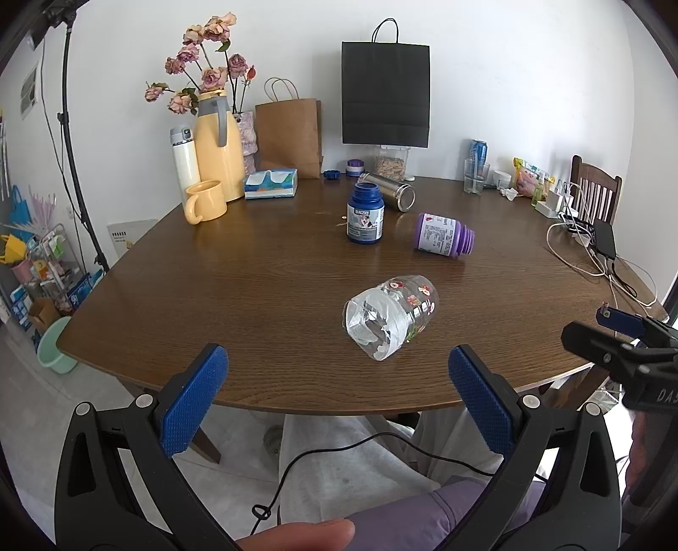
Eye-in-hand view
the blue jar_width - 0.06 m.
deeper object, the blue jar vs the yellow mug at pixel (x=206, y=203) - The yellow mug.
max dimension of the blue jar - 0.11 m.
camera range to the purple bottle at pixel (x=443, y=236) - 0.39 m.
